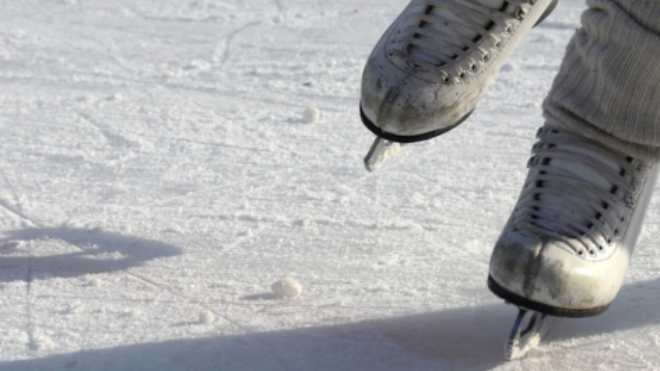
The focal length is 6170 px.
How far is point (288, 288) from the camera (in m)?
4.57
